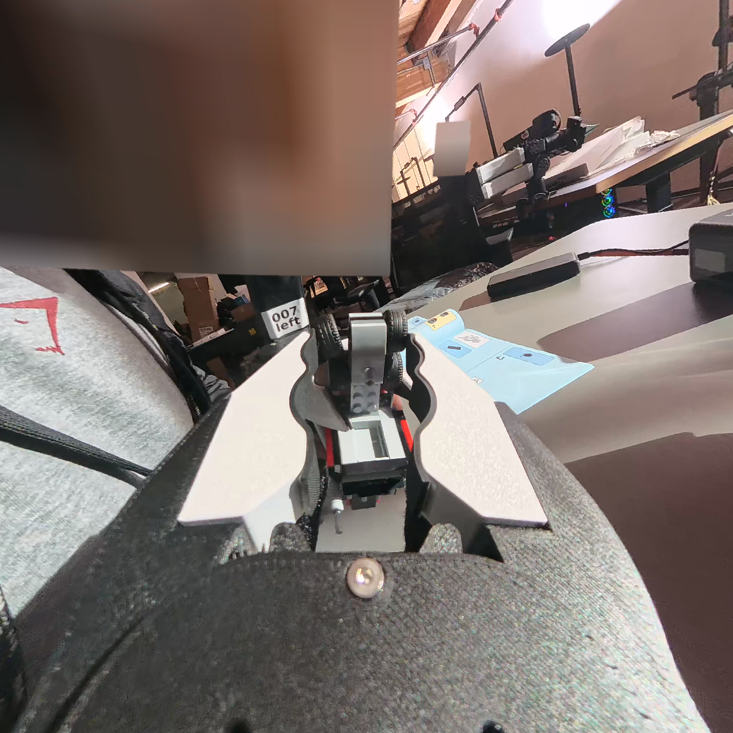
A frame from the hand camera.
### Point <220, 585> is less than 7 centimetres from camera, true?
Yes.

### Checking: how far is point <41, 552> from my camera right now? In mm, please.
It's roughly 94 millimetres from the lens.

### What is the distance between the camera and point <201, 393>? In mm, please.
Looks like 233 millimetres.

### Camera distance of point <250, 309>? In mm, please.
It's 2452 millimetres away.

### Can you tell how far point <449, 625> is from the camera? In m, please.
Approximately 0.045 metres.

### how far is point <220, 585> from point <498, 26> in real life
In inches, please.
Straight line: 242.3 inches.

